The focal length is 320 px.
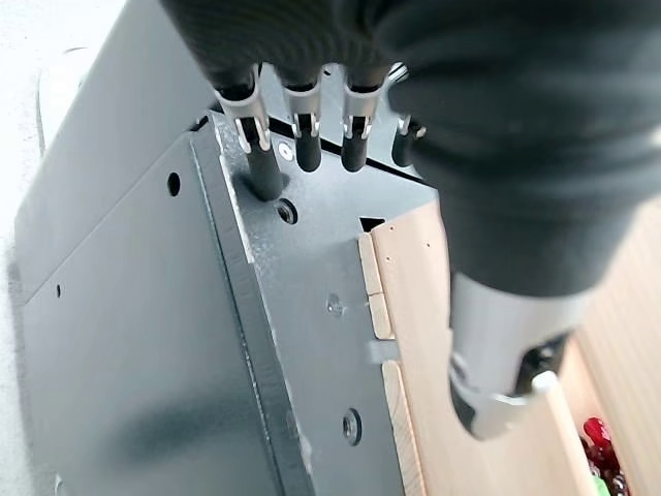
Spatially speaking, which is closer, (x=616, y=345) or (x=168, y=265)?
(x=616, y=345)

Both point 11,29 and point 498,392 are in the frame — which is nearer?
point 498,392

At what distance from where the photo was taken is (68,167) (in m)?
0.26

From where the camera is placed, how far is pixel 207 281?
15.4 centimetres

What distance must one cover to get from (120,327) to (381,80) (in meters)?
0.21

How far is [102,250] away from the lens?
8.67 inches

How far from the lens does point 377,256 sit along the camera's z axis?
0.657ft

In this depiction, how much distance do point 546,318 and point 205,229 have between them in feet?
0.46

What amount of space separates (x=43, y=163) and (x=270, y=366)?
31.2 centimetres

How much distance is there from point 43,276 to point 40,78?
0.33m

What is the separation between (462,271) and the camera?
6.6cm

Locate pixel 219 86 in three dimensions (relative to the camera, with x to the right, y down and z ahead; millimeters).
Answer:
(-37, -57, 104)

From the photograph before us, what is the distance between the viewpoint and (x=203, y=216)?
0.15 meters

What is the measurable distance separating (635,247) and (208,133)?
18.8 centimetres

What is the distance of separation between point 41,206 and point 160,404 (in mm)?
244

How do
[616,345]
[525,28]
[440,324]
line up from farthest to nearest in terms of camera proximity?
1. [440,324]
2. [616,345]
3. [525,28]

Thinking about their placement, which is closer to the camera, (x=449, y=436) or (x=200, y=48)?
(x=200, y=48)

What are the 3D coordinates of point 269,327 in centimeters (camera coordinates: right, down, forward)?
(-2.8, 2.6, 13.6)

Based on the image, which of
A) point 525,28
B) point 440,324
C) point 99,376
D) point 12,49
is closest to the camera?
point 525,28

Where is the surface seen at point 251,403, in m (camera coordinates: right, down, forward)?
(-0.036, 0.060, 0.139)

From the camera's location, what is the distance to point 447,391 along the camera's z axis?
16.1cm

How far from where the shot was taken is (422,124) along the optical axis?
0.200 feet

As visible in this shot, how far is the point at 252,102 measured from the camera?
0.12 metres
